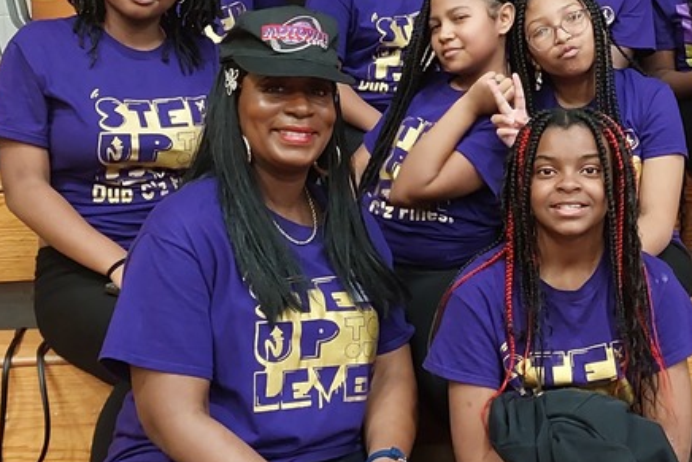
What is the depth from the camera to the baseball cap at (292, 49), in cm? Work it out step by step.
Edge pixels: (219, 46), (340, 59)
Actual span parallel to the image plane ≈ 16.8 cm
Apparent span = √((340 − 219)² + (59 − 46)²) = 122 px
Focal length ≈ 1270 px
Distance = focal length × actual span ÷ apparent span = 1270 × 16.8 ÷ 122 = 174.9 cm
